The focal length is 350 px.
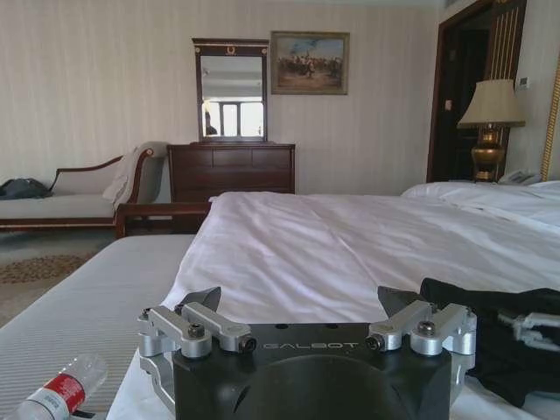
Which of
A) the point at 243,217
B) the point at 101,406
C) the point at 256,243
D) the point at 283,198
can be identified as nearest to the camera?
the point at 101,406

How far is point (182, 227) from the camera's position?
324.1 centimetres

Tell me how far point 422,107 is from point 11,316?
3932mm

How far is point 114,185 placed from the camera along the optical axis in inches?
120.21

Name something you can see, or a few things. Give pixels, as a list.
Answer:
- T-shirt (490, 306)

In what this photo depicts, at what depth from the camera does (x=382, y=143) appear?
3.789m

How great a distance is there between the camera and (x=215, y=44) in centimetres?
334.2

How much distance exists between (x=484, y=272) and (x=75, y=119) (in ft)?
12.515

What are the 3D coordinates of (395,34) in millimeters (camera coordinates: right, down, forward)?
(1180, -1881, 3575)

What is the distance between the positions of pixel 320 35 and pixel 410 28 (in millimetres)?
964

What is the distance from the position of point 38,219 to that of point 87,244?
1.406 feet

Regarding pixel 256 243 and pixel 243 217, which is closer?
pixel 256 243

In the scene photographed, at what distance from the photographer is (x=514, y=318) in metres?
0.439

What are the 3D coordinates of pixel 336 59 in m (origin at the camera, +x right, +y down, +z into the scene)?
(0.564, -1.604, 3.558)

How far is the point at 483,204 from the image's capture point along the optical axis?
1384mm

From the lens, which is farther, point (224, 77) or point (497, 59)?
point (224, 77)

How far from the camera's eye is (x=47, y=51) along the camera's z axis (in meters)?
3.267

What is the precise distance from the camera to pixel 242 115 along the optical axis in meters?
3.547
